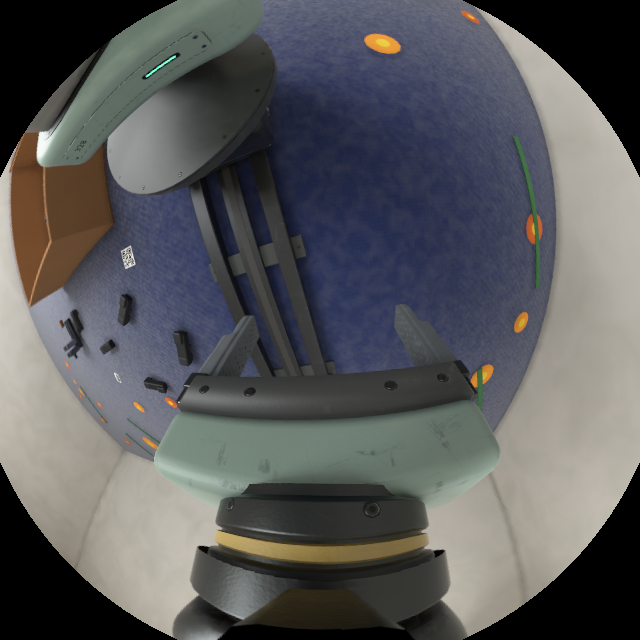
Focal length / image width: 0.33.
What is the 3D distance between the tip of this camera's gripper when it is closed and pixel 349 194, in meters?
0.45

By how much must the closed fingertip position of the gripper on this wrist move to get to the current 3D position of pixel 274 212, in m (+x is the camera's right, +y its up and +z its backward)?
(-0.115, 0.263, -0.298)

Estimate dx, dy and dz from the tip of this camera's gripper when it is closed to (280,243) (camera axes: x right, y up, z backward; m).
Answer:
(-0.103, 0.192, -0.335)

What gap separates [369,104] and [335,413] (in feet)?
2.20

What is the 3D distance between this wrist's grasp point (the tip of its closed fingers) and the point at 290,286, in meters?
0.41

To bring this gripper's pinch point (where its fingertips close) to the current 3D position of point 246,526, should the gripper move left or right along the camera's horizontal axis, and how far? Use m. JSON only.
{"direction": "left", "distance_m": 0.019}

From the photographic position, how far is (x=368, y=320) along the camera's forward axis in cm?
63.8

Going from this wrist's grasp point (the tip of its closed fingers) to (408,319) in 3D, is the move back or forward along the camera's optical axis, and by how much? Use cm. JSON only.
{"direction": "back", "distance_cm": 3.1}

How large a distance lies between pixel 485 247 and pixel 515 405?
1091 mm

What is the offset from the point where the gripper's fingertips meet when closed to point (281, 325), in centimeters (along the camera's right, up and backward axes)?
(-11.9, -1.6, -46.0)

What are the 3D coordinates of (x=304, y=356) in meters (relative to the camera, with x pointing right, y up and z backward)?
(-0.053, -0.124, -0.709)

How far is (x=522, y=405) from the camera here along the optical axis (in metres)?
0.77

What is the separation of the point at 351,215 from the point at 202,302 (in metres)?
0.53

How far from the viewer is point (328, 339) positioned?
0.67 meters

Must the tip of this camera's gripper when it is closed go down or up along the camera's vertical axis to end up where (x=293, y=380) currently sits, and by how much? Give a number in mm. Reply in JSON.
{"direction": "down", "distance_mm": 22}

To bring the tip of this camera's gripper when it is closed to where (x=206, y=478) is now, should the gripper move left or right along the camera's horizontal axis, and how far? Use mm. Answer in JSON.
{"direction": "left", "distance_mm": 35}

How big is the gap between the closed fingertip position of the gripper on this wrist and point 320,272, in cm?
43.0

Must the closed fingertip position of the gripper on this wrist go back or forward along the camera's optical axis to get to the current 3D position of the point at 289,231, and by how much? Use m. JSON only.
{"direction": "forward", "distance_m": 0.351}

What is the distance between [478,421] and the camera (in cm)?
4.6

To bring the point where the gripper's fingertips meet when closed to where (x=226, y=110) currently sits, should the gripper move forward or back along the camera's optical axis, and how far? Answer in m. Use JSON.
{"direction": "forward", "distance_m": 0.032}
